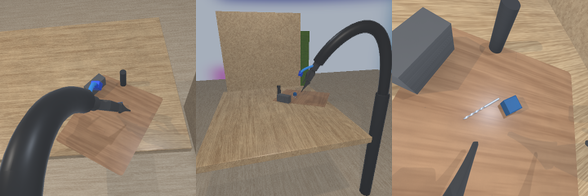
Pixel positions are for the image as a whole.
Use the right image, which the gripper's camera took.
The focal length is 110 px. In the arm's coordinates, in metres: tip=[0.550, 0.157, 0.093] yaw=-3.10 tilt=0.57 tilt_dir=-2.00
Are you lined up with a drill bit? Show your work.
Drill bit: pixel (482, 108)
Going straight down, the gripper lands at: (509, 140)
Gap right in the picture ≈ -0.042 m
Gap up in the picture ≈ 0.043 m
Picture right, in the arm's axes = (cos(yaw), sin(yaw)) = (cos(-3.10), sin(-3.10)) = (-0.999, -0.042)
Picture up, in the arm's axes = (-sin(yaw), cos(yaw)) = (0.042, -0.999)
Move = gap right × picture right + gap up × picture up = -0.042 × (-0.999, -0.042) + 0.043 × (0.042, -0.999) = (0.044, -0.041) m
New position = tip + move = (0.550, 0.157) + (0.044, -0.041) = (0.594, 0.116) m
Distance to move = √(0.044² + (-0.041)²) = 0.060 m
Lined up (within 0.02 m)? 0.060 ≥ 0.02, so no
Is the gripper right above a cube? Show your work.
Cube: pixel (510, 105)
Going straight down, the gripper lands at: (509, 140)
Gap right in the picture ≈ -0.005 m
Gap up in the picture ≈ 0.045 m
Picture right, in the arm's axes = (cos(yaw), sin(yaw)) = (cos(-3.10), sin(-3.10)) = (-0.999, -0.042)
Picture up, in the arm's axes = (-sin(yaw), cos(yaw)) = (0.042, -0.999)
Move = gap right × picture right + gap up × picture up = -0.005 × (-0.999, -0.042) + 0.045 × (0.042, -0.999) = (0.007, -0.045) m
New position = tip + move = (0.550, 0.157) + (0.007, -0.045) = (0.557, 0.112) m
Distance to move = √(0.007² + (-0.045)²) = 0.046 m
Lined up (within 0.02 m)? 0.046 ≥ 0.02, so no
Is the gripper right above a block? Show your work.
Block: pixel (413, 50)
Going straight down, the gripper lands at: (509, 140)
Gap right in the picture ≈ -0.117 m
Gap up in the picture ≈ 0.088 m
Picture right, in the arm's axes = (cos(yaw), sin(yaw)) = (cos(-3.10), sin(-3.10)) = (-0.999, -0.042)
Picture up, in the arm's axes = (-sin(yaw), cos(yaw)) = (0.042, -0.999)
Move = gap right × picture right + gap up × picture up = -0.117 × (-0.999, -0.042) + 0.088 × (0.042, -0.999) = (0.121, -0.083) m
New position = tip + move = (0.550, 0.157) + (0.121, -0.083) = (0.671, 0.074) m
Distance to move = √(0.121² + (-0.083)²) = 0.147 m
Lined up (within 0.02 m)? 0.147 ≥ 0.02, so no
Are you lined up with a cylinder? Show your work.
Cylinder: pixel (503, 24)
Going straight down, the gripper lands at: (509, 140)
Gap right in the picture ≈ -0.026 m
Gap up in the picture ≈ 0.145 m
Picture right, in the arm's axes = (cos(yaw), sin(yaw)) = (cos(-3.10), sin(-3.10)) = (-0.999, -0.042)
Picture up, in the arm's axes = (-sin(yaw), cos(yaw)) = (0.042, -0.999)
Move = gap right × picture right + gap up × picture up = -0.026 × (-0.999, -0.042) + 0.145 × (0.042, -0.999) = (0.032, -0.144) m
New position = tip + move = (0.550, 0.157) + (0.032, -0.144) = (0.582, 0.013) m
Distance to move = √(0.032² + (-0.144)²) = 0.148 m
Lined up (within 0.02 m)? 0.148 ≥ 0.02, so no
